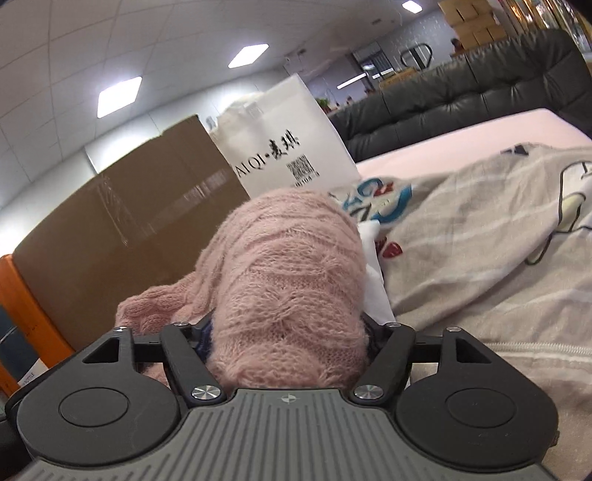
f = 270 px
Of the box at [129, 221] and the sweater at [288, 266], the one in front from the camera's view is the sweater.
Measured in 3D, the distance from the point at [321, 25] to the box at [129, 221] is 5337 millimeters.
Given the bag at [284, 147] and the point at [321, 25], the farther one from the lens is the point at [321, 25].
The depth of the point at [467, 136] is 428 millimeters.
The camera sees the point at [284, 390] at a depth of 59 millimeters.
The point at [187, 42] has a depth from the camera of 2470 millimeters.
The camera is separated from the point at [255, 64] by 4368 millimeters.
